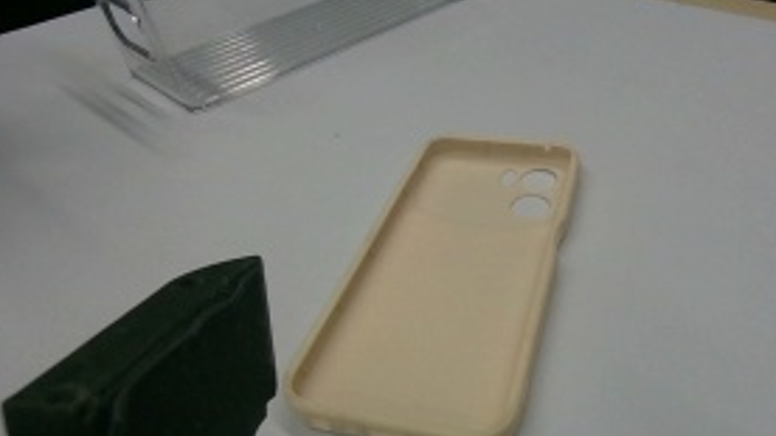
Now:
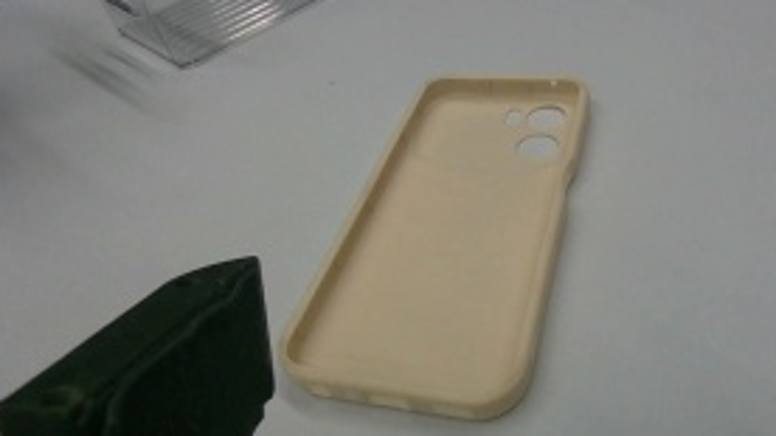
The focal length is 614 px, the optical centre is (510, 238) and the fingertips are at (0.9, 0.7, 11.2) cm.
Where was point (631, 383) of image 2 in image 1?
[615, 429]
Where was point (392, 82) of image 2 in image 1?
[394, 138]
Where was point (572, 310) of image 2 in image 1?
[561, 359]
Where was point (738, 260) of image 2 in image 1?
[716, 317]
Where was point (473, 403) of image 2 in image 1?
out of view
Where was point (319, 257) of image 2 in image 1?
[323, 298]
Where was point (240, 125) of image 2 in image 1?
[248, 169]
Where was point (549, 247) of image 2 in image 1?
[541, 299]
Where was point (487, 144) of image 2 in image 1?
[484, 201]
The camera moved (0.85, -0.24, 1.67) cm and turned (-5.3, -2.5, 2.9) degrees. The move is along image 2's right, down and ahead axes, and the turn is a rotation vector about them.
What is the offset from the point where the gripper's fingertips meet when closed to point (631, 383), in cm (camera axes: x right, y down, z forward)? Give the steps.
Match in image 1: (615, 429)
Lens distortion: small
With the camera's turn undone = (615, 429) rotated by (5.3, 2.5, -2.9) degrees = (648, 364)
Disparity in y = 364 − 383 = -19 px
Pixels from centre = 364 − 238 = 126 px
Depth = (focal length × move down − pixels from centre × move ahead) / disparity = (614 × (-0.24) − 126 × 1.67) / (-19) = (-147.36 − 210.42) / (-19) = -357.78 / (-19) = 18.8 cm
Right of the camera = (x − centre x) × depth / focal length = (631 − 510) × 18.8 / 614 = 3.7 cm
Down from the camera = (y − centre y) × depth / focal length = (383 − 238) × 18.8 / 614 = 4.4 cm
From the fingertips = (right, down, depth) − fingertips = (3.7, 4.4, 18.8) − (0.9, 0.7, 11.2) = (2.8, 3.7, 7.6) cm
Between the fingers? no
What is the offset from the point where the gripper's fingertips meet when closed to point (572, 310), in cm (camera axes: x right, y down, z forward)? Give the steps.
Match in image 1: (561, 359)
Lens distortion: small
With the camera's turn undone = (561, 359) rotated by (5.3, 2.5, -2.9) degrees = (592, 298)
Disparity in x = 592 − 572 = 20 px
Pixels from centre = 592 − 510 = 82 px
Depth = (focal length × move right − pixels from centre × move ahead) / disparity = (614 × 0.85 − 82 × 1.67) / 20 = (521.9 − 136.94) / 20 = 384.96 / 20 = 19.2 cm
Right of the camera = (x − centre x) × depth / focal length = (572 − 510) × 19.2 / 614 = 1.9 cm
Down from the camera = (y − centre y) × depth / focal length = (310 − 238) × 19.2 / 614 = 2.3 cm
From the fingertips = (right, down, depth) − fingertips = (1.9, 2.3, 19.2) − (0.9, 0.7, 11.2) = (1.0, 1.6, 8.0) cm
Between the fingers? no
